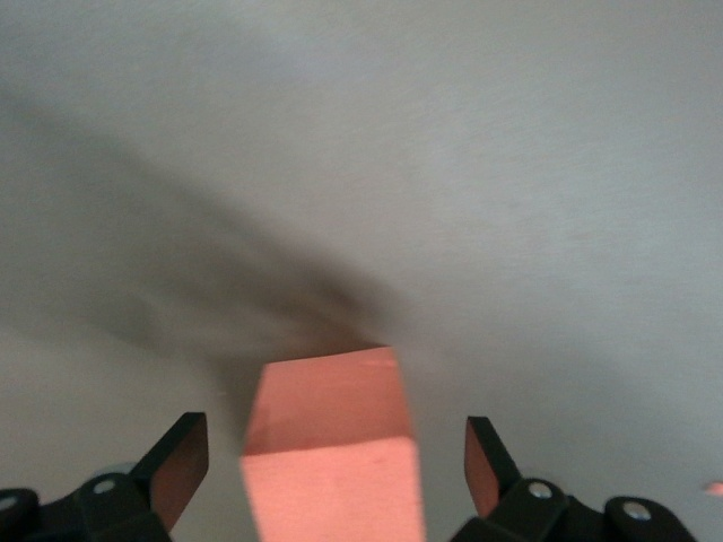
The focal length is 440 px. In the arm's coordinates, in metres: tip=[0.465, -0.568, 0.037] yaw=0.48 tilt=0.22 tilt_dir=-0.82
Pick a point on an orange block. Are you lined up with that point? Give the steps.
Orange block: pixel (330, 460)
Where the gripper would land: (337, 441)
Gap right in the picture ≈ -0.001 m
Gap up in the picture ≈ 0.013 m (as if seen from straight overhead; perspective puts the point's pixel below the landing spot)
Picture right, in the arm's axes = (cos(yaw), sin(yaw)) = (cos(0.48), sin(0.48)) = (0.887, 0.462)
Picture up, in the arm's axes = (-sin(yaw), cos(yaw)) = (-0.462, 0.887)
Move = gap right × picture right + gap up × picture up = -0.001 × (0.887, 0.462) + 0.013 × (-0.462, 0.887) = (-0.007, 0.011) m
Goal = tip + move = (0.465, -0.568) + (-0.007, 0.011) = (0.458, -0.557) m
Distance to move = √((-0.007)² + 0.011²) = 0.013 m
Lined up (within 0.02 m)? 0.013 < 0.02, so yes
